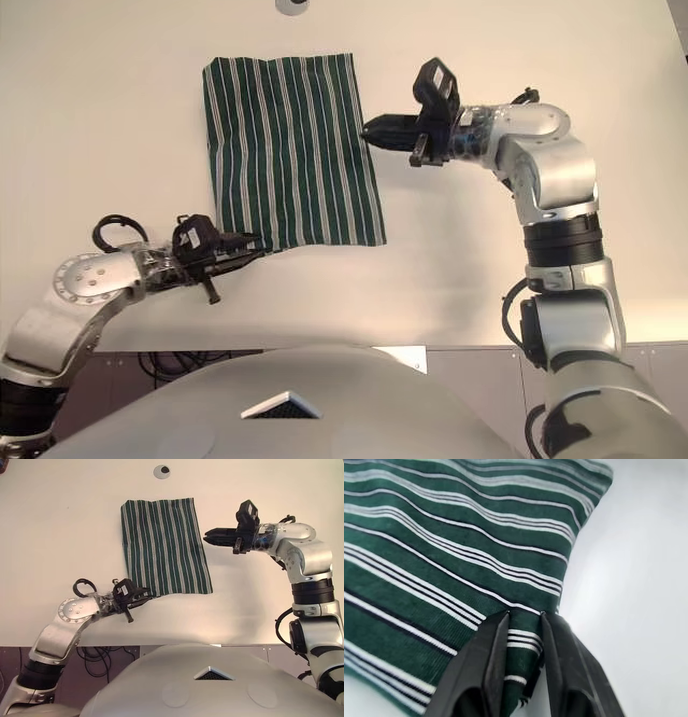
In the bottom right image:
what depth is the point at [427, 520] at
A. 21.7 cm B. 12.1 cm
B
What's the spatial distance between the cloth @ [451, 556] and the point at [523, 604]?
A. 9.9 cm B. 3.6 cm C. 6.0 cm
C
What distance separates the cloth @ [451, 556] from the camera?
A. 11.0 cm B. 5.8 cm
A
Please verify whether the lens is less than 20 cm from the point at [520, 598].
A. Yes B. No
A
